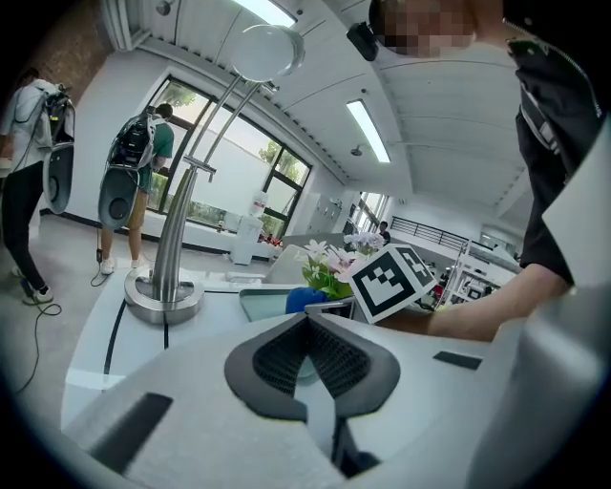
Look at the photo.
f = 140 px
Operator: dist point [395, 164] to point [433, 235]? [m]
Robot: 5.83 meters
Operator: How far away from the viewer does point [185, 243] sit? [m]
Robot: 2.02 meters
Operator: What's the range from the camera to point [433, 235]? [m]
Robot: 5.82 meters
